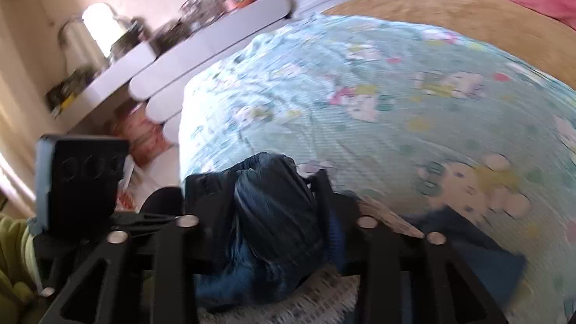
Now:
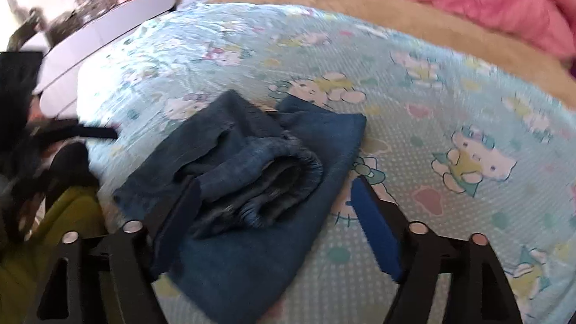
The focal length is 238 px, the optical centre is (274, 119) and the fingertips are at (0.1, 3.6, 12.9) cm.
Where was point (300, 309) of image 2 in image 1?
out of view
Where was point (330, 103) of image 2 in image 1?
[491, 215]
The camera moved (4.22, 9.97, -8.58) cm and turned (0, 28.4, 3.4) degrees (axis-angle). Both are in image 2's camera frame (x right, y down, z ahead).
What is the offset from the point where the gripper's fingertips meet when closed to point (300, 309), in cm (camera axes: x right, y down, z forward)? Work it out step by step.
Same point in image 1: out of view, so can't triangulate
Depth by eye ~ 12.8 cm
Right of the camera ~ 1.9 cm
Down from the camera ~ 13.6 cm
Offset = (right, down, depth) - fingertips = (1.9, 13.6, 12.8) - (0.1, 3.6, 12.9) = (1.8, 10.0, -0.1) cm
If I closed now, would that point be between the fingertips? no
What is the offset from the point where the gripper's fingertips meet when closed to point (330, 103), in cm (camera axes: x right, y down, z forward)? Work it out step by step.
Same point in image 1: (491, 215)
Lens distortion: too large to triangulate
Depth by eye ~ 30.3 cm
Right of the camera ~ 7.4 cm
Down from the camera ~ -2.1 cm
Offset = (right, down, depth) - fingertips = (7.4, -2.1, 30.3) - (0.1, 3.6, 12.9) = (7.3, -5.7, 17.4) cm
If I closed now, would that point be between the fingertips? no
